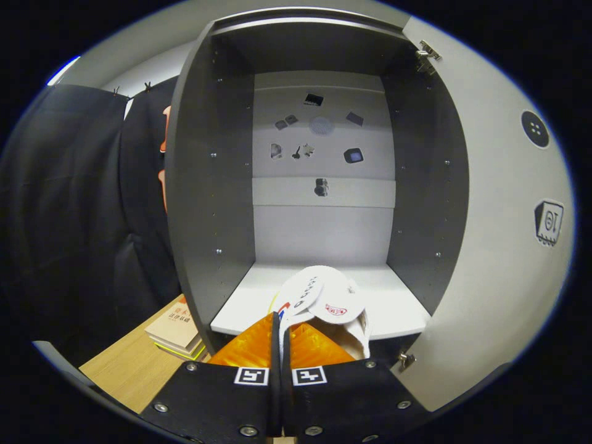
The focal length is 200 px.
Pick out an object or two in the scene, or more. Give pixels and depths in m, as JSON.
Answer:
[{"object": "open shoe cabinet", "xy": [313, 185], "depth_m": 0.484}]

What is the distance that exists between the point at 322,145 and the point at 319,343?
48.3 cm

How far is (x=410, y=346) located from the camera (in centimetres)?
24.1

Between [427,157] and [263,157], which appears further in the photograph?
[263,157]

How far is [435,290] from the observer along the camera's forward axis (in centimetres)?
24.7

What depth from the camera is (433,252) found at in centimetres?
27.8

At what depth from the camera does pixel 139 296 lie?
76.2cm

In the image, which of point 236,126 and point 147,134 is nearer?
point 236,126

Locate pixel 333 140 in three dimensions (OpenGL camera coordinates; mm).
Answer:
(96, 234, -467)

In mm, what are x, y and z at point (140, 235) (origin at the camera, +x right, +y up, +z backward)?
(-782, -68, -799)

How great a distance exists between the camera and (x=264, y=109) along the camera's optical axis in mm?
462

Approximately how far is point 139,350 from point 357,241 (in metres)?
0.804

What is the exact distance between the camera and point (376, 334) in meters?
0.221

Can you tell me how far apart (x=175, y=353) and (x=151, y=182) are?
844mm

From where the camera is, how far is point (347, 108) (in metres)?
0.448

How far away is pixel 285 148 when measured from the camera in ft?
1.570

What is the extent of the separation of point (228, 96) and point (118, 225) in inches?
36.24

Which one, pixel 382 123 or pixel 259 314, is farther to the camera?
pixel 382 123
